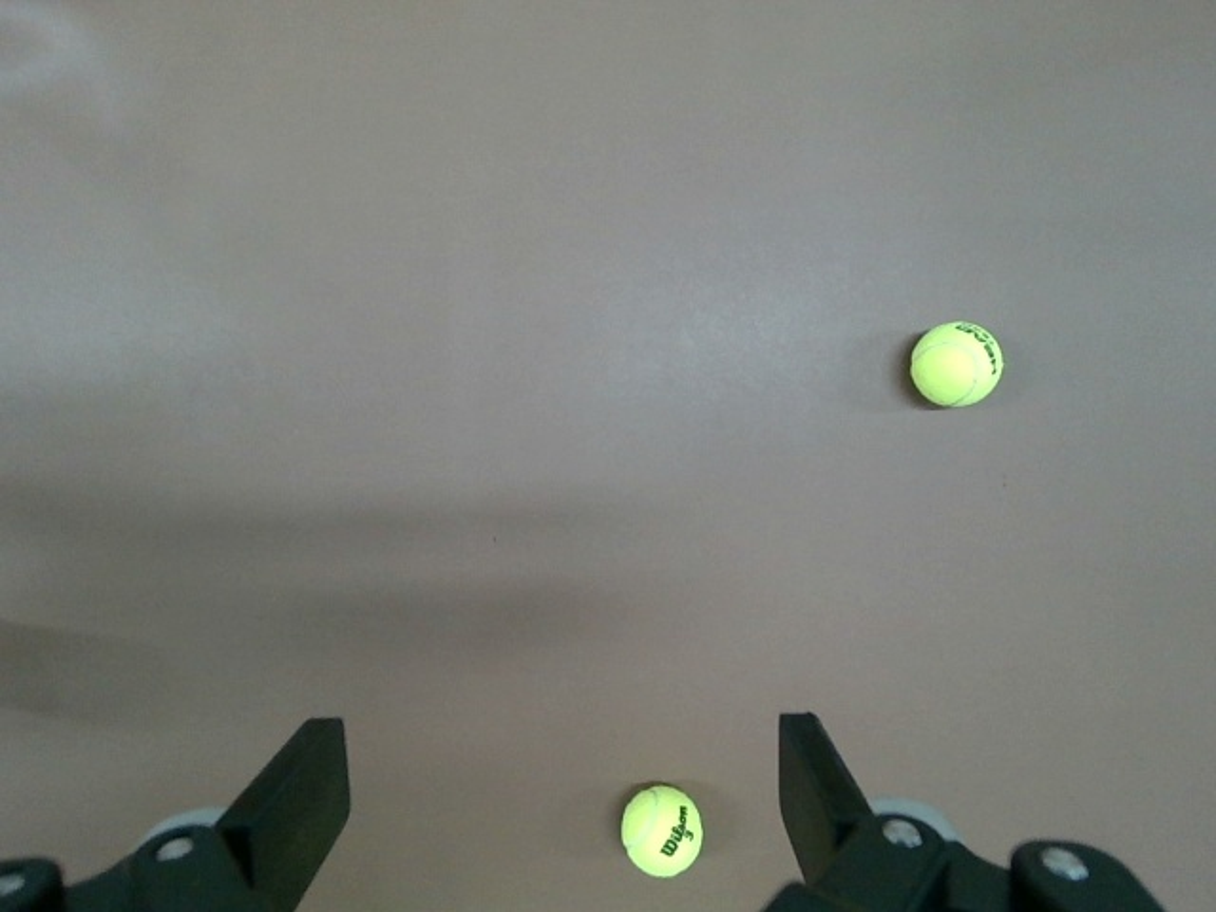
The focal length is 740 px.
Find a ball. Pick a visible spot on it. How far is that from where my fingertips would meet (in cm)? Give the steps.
Where the fingertips would meet: at (563, 726), depth ~ 16.4 cm
Ball: at (660, 825), depth ~ 59.6 cm
Forward = object depth - fingertip depth = 59.6 - 16.4 = 43.2 cm
Right of the fingertips ~ 5.0 cm
Down from the fingertips ~ 23.9 cm
Total distance = sqrt(forward**2 + right**2 + down**2) = sqrt(43.2**2 + 5.0**2 + 23.9**2) = 49.6 cm
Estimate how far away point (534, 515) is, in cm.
63.2
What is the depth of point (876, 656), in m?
0.64
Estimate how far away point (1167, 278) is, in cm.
60.8
